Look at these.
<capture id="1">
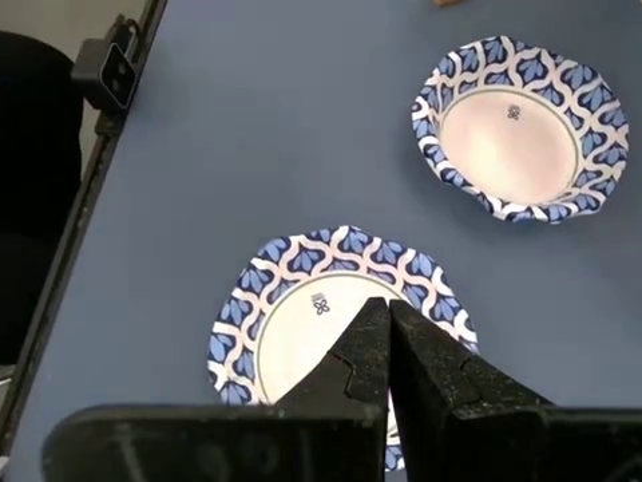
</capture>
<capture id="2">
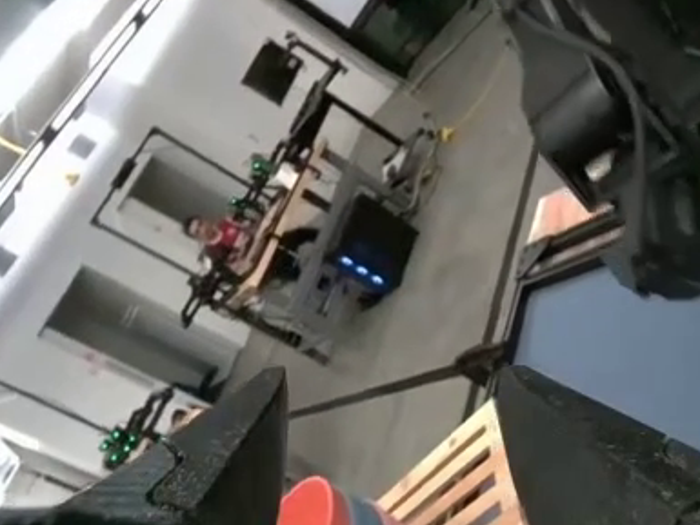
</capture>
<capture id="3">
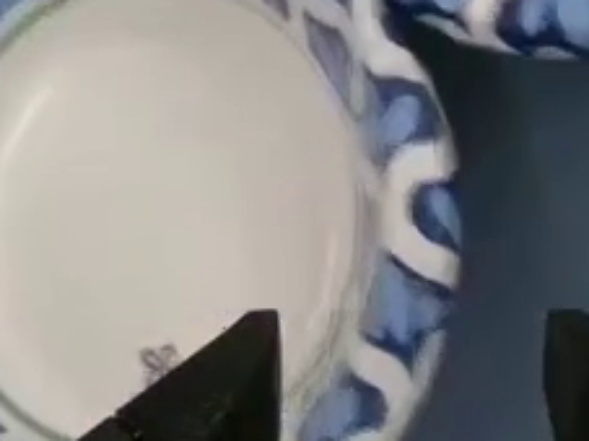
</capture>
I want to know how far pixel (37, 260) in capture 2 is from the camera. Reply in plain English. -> 3843 millimetres or so.
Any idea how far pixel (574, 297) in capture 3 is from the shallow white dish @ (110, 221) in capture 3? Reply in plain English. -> About 127 millimetres apart.
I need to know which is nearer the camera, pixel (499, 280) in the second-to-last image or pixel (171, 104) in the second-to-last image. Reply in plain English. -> Pixel (499, 280) in the second-to-last image is nearer the lens.
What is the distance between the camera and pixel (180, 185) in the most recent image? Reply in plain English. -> I'd say 234 millimetres.
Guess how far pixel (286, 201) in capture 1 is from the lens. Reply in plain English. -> Estimated at 369 millimetres.
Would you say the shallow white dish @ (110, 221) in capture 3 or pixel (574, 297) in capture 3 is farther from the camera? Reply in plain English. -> The shallow white dish @ (110, 221) in capture 3 is more distant.
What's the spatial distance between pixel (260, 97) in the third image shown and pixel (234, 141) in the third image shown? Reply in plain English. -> Best guess: 14 millimetres.
